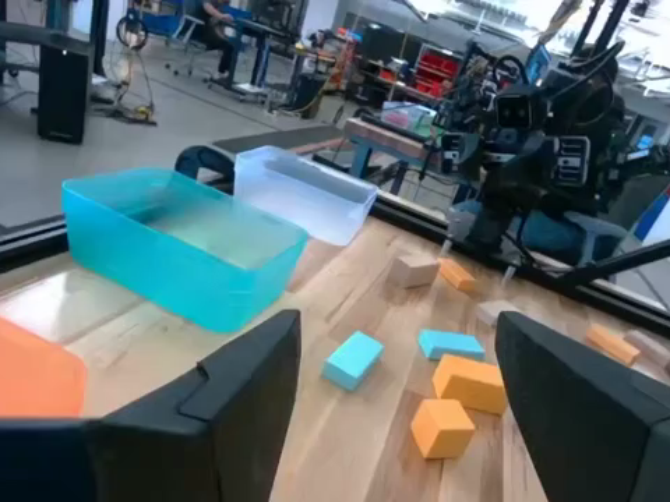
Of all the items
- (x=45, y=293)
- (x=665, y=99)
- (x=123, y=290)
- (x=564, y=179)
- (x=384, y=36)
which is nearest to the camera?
(x=45, y=293)

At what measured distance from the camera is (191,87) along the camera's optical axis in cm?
513.1

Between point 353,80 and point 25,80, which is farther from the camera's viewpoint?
point 353,80

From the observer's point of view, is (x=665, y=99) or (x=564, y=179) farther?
(x=665, y=99)

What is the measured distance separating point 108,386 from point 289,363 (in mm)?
255

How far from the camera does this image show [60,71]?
120.70 inches

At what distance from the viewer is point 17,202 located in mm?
2311

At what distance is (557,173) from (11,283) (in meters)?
0.55

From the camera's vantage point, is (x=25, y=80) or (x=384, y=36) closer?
(x=25, y=80)

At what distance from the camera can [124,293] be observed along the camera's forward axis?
386 millimetres

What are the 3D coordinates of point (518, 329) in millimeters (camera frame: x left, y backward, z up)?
(-39, -93, -17)

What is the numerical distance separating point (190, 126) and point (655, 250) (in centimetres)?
437.8

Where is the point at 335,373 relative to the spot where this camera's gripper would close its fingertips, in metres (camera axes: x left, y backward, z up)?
(0.017, -0.248, -0.076)

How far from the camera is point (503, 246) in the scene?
72.3 centimetres

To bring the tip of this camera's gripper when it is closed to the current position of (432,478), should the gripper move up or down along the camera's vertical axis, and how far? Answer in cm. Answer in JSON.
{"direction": "down", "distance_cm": 13.4}

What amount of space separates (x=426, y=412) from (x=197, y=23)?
5.34m

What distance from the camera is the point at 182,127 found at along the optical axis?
434.3cm

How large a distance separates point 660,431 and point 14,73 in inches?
187.18

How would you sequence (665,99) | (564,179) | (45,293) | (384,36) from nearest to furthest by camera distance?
(45,293)
(564,179)
(665,99)
(384,36)

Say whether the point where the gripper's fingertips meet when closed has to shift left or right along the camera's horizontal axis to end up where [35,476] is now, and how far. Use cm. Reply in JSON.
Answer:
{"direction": "left", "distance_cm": 4.1}

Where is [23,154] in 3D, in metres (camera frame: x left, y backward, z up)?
(1.875, -2.839, 0.584)

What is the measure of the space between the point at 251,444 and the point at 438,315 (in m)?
0.46

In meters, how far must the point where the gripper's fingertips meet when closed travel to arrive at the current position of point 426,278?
0.48

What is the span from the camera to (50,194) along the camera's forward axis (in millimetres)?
2478

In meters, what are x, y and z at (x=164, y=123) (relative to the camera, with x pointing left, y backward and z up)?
(1.557, -4.248, 1.168)

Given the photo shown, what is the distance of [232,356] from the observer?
79 millimetres

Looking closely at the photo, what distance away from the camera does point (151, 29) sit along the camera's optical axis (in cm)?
500.7
